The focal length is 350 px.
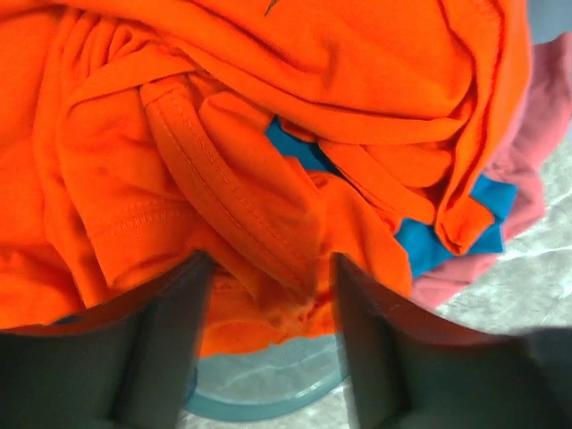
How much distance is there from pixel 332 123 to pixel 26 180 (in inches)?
5.22

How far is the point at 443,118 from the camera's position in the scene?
0.501 feet

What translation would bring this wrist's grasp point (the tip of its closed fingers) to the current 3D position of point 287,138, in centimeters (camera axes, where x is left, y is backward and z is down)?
(-0.7, -0.7, -5.3)

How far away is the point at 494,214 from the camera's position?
19.8 centimetres

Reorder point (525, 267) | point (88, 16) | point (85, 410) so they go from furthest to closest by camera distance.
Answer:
point (525, 267) → point (88, 16) → point (85, 410)

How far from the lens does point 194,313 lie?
121mm

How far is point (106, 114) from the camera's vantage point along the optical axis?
0.14 m

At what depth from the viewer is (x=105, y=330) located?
0.06m

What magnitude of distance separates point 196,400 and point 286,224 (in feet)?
0.70

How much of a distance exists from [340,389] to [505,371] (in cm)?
32.2

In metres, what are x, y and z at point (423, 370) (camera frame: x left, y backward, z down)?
(-0.021, -0.052, 0.023)

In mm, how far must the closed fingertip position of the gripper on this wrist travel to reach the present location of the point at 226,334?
60

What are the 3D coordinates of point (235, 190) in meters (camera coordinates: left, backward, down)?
(0.020, -0.141, -0.010)

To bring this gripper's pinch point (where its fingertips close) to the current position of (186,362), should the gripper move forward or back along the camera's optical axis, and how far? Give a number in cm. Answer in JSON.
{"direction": "back", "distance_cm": 3.7}

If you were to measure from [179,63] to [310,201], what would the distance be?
0.07 meters

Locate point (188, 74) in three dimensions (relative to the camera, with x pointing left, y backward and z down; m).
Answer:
(0.039, -0.140, -0.057)

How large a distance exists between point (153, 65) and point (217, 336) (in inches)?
5.13

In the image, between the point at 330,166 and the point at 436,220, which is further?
the point at 436,220

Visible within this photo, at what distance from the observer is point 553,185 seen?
349 mm

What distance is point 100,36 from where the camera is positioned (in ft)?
0.44

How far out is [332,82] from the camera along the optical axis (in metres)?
0.14

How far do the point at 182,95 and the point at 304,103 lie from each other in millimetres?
48

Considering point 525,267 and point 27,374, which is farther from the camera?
point 525,267

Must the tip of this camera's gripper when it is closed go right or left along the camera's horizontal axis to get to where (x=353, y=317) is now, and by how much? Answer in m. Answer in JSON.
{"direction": "right", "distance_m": 0.026}

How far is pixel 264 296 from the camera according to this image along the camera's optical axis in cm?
15.9

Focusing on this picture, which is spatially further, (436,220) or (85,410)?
(436,220)

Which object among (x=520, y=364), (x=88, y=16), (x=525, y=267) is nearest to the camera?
(x=520, y=364)
